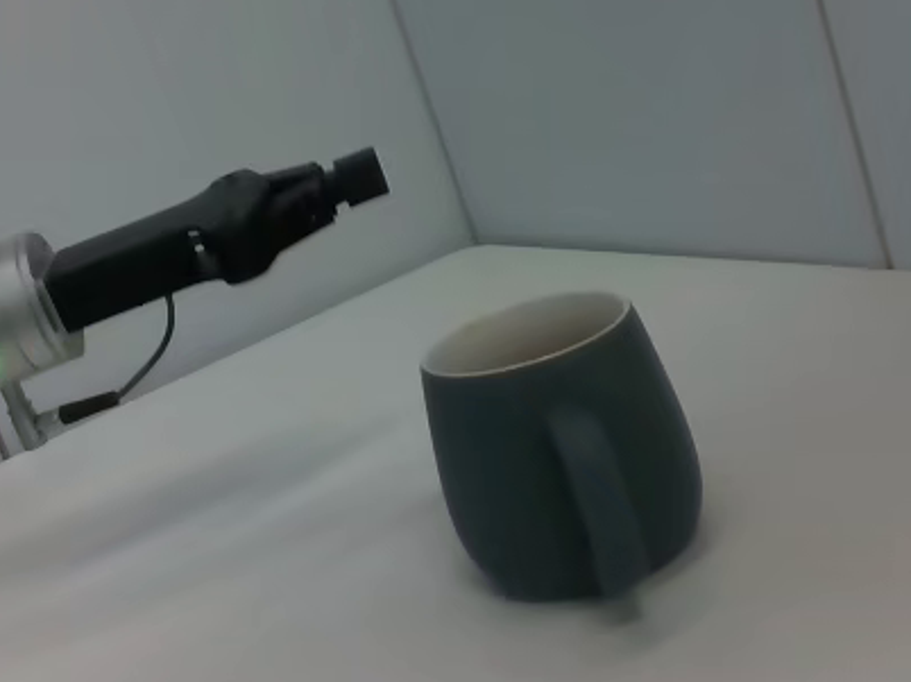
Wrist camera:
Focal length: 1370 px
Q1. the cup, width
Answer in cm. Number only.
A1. 8.9

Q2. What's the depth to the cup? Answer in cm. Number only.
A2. 45.6

